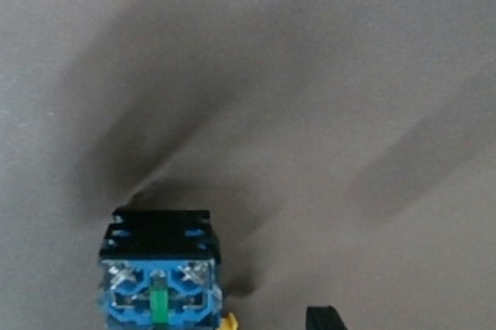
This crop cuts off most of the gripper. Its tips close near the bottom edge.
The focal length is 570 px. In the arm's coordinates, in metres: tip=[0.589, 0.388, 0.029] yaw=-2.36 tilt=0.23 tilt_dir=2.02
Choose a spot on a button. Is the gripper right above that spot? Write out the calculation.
Button: pixel (161, 323)
Going straight down, the gripper lands at: (140, 316)
Gap right in the picture ≈ 0.006 m
Gap up in the picture ≈ -0.003 m
Picture right, in the arm's axes = (cos(yaw), sin(yaw)) = (cos(-2.36), sin(-2.36)) = (-0.710, -0.704)
Picture up, in the arm's axes = (-sin(yaw), cos(yaw)) = (0.704, -0.710)
Move = gap right × picture right + gap up × picture up = 0.006 × (-0.710, -0.704) + (-0.003) × (0.704, -0.710) = (-0.006, -0.002) m
Goal = tip + move = (0.589, 0.388) + (-0.006, -0.002) = (0.583, 0.386) m
Length of the move = √((-0.006)² + (-0.002)²) = 0.006 m
Lined up (within 0.02 m)? 0.006 < 0.02, so yes
